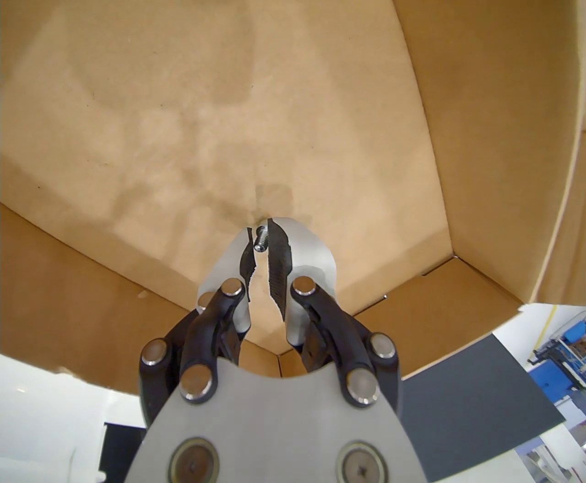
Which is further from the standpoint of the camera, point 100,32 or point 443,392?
point 443,392

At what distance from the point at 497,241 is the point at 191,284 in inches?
8.18

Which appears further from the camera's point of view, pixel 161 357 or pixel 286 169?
pixel 286 169

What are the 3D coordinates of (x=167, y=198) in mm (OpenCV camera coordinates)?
(-61, -18, 117)

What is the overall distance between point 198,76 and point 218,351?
0.106m

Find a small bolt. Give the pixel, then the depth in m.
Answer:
(261,238), 0.131 m

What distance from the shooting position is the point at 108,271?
134 mm

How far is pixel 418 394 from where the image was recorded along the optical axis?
26.54 inches

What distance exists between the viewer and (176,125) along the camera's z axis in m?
0.099

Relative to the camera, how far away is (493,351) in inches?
24.58

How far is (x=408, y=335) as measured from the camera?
0.180 m

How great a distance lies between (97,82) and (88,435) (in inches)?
17.73

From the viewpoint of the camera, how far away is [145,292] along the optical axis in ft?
0.484

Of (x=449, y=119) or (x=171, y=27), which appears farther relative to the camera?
(x=449, y=119)

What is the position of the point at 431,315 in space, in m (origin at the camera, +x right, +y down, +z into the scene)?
(0.126, 0.071, 0.179)

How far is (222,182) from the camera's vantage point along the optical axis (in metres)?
0.117

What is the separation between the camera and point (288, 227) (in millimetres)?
112

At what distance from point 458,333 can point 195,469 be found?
0.197m
